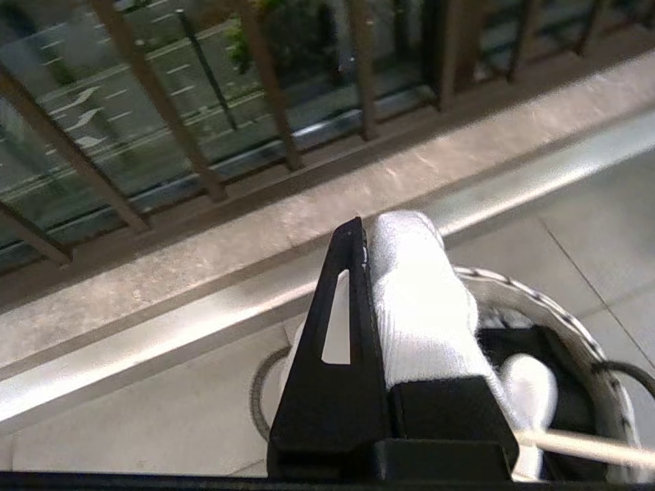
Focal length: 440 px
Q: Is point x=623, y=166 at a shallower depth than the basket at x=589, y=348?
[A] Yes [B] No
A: B
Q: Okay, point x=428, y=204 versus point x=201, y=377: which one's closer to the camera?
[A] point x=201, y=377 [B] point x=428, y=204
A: B
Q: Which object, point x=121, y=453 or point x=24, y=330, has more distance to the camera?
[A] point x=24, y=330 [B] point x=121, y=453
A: B
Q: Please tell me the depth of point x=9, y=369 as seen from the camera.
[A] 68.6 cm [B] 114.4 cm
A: A
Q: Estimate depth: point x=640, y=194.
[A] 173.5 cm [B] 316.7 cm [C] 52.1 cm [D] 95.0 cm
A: D
